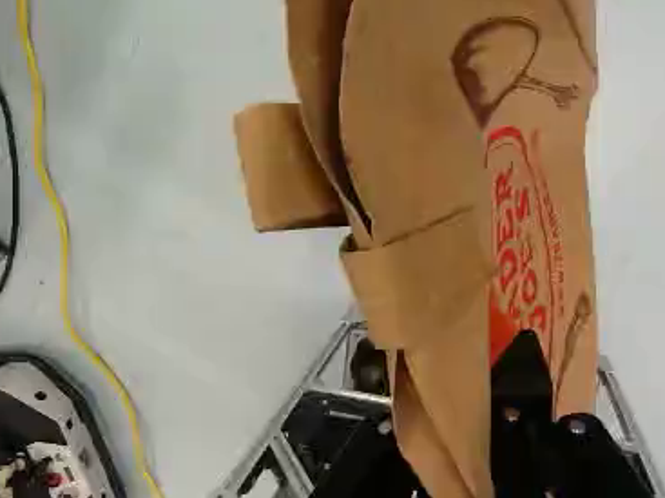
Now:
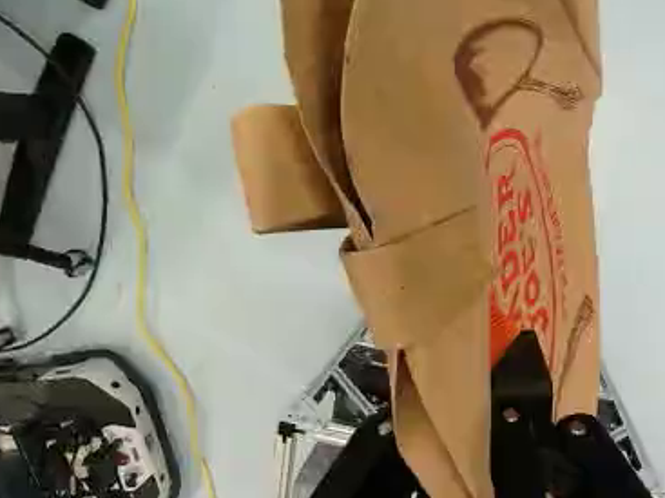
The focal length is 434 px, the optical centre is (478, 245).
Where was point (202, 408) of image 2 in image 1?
[146, 420]
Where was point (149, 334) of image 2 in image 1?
[79, 336]
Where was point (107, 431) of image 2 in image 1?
[33, 450]
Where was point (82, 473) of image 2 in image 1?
[6, 496]
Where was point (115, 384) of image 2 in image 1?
[39, 395]
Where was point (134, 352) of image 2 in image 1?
[64, 355]
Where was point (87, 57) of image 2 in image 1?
out of view
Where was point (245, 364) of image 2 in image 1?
[195, 374]
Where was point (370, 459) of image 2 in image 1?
on the gripper
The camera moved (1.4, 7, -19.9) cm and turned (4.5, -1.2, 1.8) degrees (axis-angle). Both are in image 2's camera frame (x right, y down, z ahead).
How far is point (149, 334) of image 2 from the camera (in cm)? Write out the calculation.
In image 1: (79, 336)
Lens distortion: too large to triangulate
Depth ≈ 118.2 cm
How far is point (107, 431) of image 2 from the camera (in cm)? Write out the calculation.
In image 1: (33, 450)
Lens distortion: too large to triangulate
Depth ≈ 110.5 cm
